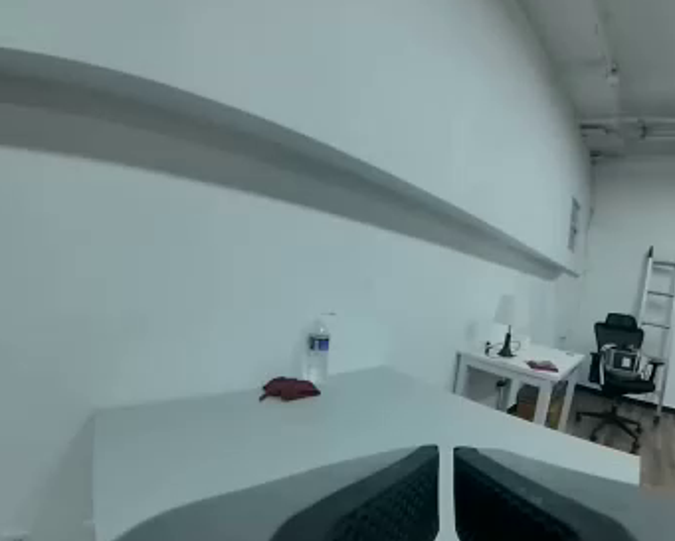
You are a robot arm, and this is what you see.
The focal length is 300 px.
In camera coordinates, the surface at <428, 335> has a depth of 52.8 in.
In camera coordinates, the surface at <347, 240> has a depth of 40.9 in.
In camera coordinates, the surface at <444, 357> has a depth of 56.8 in.
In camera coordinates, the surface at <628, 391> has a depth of 56.7 in.
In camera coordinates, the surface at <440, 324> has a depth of 54.8 in.
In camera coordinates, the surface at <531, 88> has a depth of 60.0 in.
